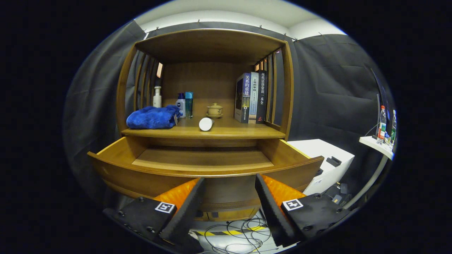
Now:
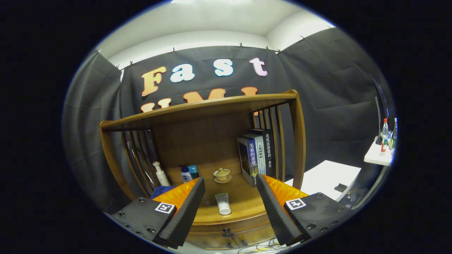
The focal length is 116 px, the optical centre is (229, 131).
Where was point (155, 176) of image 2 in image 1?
[152, 99]
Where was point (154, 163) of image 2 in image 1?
[155, 86]
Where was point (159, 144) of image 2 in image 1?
[166, 77]
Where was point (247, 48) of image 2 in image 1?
[265, 30]
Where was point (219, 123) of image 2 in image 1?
[224, 67]
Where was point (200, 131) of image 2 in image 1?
[206, 70]
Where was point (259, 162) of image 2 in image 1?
[252, 95]
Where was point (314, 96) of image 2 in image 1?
[319, 80]
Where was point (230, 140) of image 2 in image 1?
[230, 83]
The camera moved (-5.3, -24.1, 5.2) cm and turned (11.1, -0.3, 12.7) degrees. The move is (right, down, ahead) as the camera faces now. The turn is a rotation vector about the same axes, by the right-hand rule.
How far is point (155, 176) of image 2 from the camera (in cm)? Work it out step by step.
Match in image 1: (152, 99)
Lens distortion: too large to triangulate
Depth ≈ 42.5 cm
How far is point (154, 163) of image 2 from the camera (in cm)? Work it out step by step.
Match in image 1: (155, 86)
Lens distortion: too large to triangulate
Depth ≈ 42.1 cm
